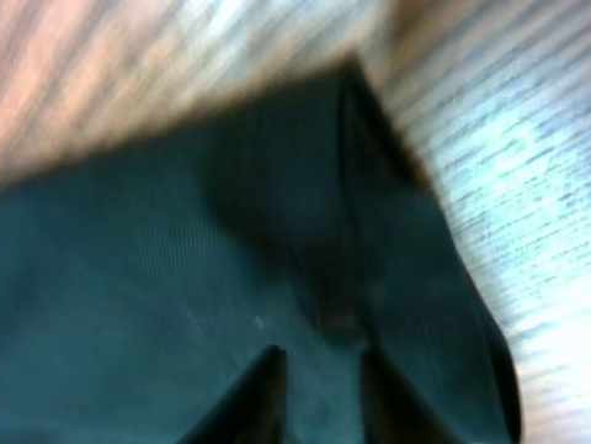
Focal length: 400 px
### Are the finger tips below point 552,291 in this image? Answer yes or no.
Yes

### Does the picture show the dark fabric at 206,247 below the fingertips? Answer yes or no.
No

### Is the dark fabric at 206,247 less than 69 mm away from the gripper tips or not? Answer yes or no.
Yes

